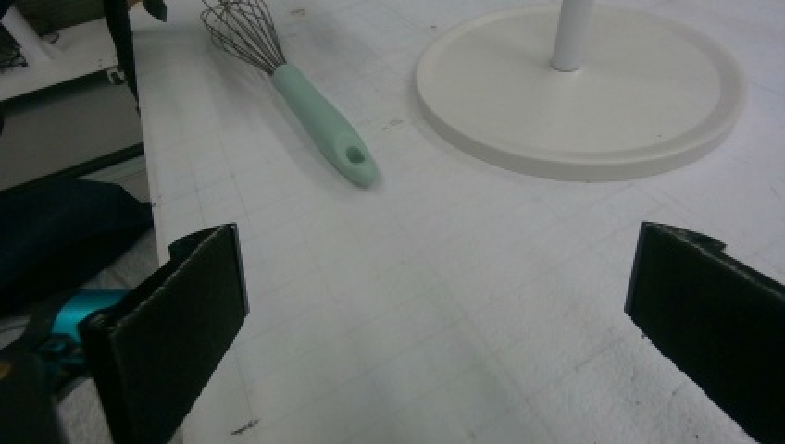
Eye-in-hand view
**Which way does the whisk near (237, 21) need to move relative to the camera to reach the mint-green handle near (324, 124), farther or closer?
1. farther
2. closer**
2. closer

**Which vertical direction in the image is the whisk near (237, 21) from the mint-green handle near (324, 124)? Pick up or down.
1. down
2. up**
2. up

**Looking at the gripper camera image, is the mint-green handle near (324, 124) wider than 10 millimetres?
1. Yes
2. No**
1. Yes

